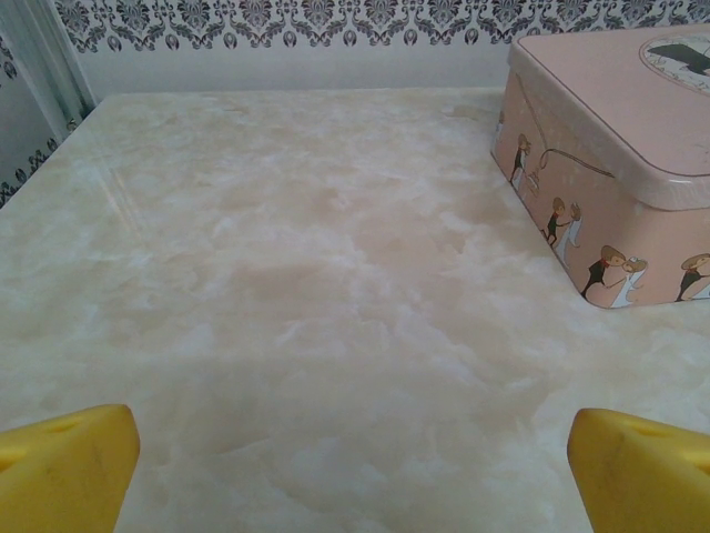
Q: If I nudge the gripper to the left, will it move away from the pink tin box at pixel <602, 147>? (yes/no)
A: Yes
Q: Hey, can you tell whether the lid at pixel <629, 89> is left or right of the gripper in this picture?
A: right
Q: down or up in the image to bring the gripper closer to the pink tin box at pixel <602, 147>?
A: up
